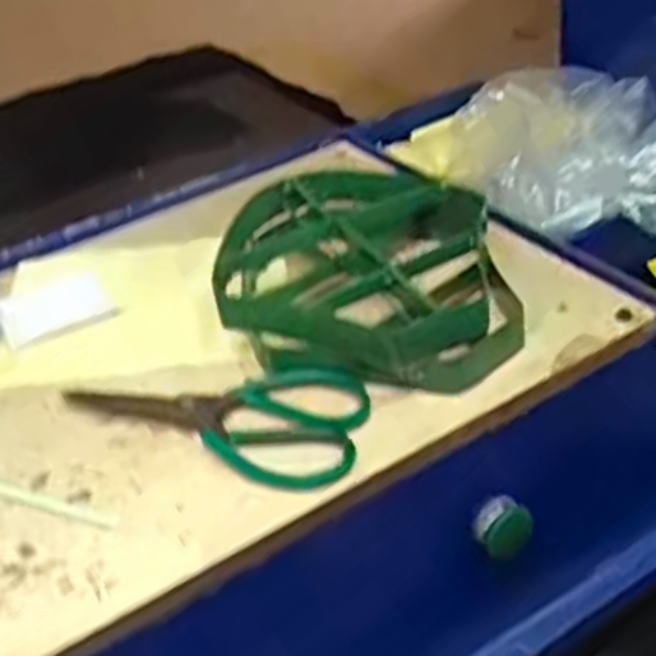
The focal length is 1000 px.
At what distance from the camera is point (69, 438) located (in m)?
0.685

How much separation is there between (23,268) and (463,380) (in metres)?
0.422

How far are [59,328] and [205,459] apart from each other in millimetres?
211

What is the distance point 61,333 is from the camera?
787mm

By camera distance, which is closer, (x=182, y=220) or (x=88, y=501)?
(x=88, y=501)

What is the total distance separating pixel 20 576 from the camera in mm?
587

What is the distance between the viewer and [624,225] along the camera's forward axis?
826 mm

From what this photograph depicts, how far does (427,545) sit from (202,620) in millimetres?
154

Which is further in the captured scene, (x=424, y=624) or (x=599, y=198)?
(x=599, y=198)

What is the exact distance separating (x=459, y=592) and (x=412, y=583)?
1.29 inches

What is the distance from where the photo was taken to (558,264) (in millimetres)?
785

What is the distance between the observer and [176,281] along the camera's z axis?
817 millimetres

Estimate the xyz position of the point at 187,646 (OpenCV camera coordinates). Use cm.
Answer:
(-8.9, 20.3, 65.6)

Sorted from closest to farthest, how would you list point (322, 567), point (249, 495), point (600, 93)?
1. point (249, 495)
2. point (322, 567)
3. point (600, 93)

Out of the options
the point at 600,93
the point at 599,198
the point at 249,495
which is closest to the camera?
the point at 249,495

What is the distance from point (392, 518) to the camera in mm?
674

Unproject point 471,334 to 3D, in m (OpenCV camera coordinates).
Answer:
(0.100, 0.005, 0.696)

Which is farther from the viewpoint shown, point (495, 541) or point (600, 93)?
point (600, 93)

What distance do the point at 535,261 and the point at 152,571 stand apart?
39.5cm

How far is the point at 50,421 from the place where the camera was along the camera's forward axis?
0.700 metres

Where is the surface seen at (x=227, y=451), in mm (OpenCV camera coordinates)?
(-64, 79, 649)

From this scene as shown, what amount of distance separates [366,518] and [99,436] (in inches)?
7.35

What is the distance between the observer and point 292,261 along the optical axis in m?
0.822
